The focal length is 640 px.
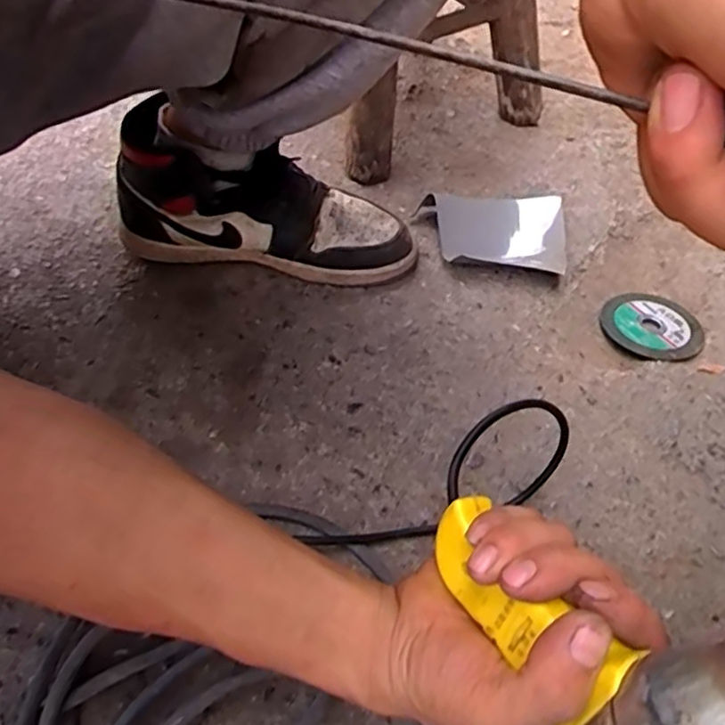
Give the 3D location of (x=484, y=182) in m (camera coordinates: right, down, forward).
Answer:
(0.129, -0.190, 0.674)

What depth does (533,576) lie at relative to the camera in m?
0.252

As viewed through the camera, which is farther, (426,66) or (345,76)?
(426,66)

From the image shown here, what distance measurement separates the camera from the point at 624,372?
20.99 inches

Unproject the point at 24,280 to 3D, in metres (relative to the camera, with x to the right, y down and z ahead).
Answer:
(-0.307, -0.075, 0.581)

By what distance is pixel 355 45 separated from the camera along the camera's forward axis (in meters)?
0.386

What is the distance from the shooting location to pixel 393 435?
48.7cm

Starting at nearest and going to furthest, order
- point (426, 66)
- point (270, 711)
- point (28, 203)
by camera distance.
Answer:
point (270, 711)
point (28, 203)
point (426, 66)

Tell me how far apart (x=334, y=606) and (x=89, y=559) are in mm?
109

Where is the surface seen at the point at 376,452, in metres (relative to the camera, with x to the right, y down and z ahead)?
(0.010, 0.067, 0.478)

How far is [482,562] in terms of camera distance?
0.265 meters

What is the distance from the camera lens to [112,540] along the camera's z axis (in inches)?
10.40

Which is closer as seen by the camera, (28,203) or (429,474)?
(429,474)

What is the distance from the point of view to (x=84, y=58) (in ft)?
1.194

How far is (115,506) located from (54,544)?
0.027 meters

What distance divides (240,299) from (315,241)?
86 millimetres

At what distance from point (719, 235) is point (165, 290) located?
1.598 feet

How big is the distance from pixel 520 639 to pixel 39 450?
21.2cm

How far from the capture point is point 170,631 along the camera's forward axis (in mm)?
277

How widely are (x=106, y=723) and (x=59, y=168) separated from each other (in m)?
0.550

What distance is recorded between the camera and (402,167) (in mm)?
690

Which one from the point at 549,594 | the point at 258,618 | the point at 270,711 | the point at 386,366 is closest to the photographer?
the point at 549,594

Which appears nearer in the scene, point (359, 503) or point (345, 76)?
point (345, 76)
